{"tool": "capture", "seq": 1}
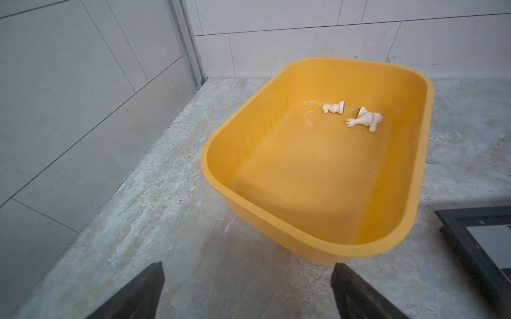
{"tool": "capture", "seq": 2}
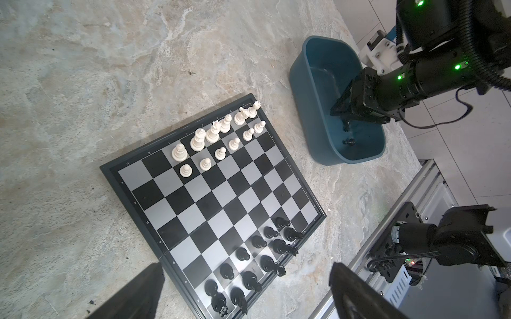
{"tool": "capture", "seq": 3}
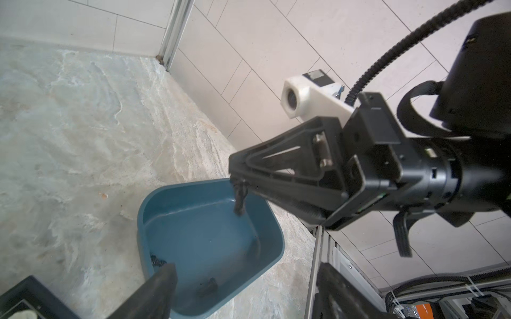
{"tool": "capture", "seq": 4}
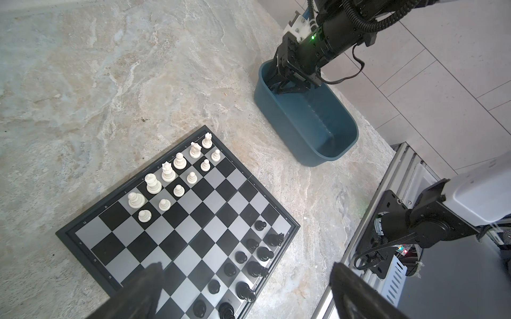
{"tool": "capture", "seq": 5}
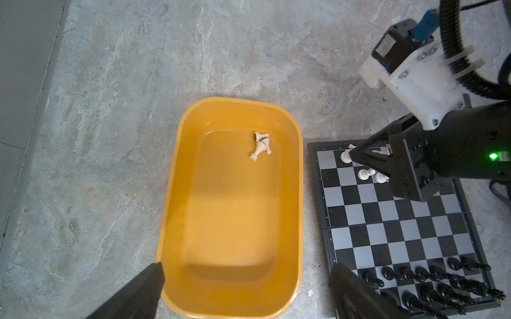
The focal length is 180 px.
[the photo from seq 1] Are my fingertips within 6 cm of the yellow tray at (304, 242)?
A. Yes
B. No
A
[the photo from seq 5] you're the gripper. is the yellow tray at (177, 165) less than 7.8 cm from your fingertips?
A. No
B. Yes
A
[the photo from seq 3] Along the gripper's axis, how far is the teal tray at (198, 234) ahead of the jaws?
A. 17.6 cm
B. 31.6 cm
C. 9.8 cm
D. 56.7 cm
A
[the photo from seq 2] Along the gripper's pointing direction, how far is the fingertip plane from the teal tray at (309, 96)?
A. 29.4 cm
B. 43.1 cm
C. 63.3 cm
A
